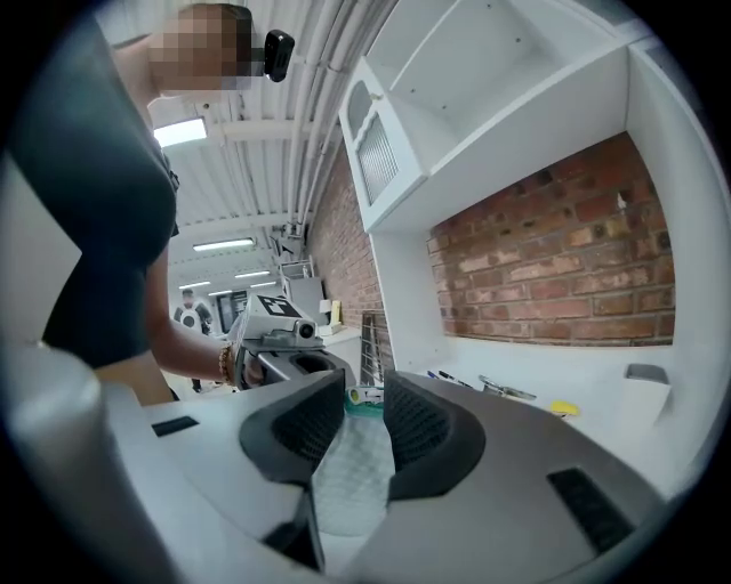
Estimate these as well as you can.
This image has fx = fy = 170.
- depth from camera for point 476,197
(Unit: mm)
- 406 mm, roughly.
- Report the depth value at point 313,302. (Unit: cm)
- 268.3 cm or so.
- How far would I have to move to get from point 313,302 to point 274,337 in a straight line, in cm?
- Straight line: 260.8 cm.
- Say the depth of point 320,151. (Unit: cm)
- Depth: 141.5 cm.
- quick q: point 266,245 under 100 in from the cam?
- nope
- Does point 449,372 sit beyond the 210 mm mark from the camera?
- yep
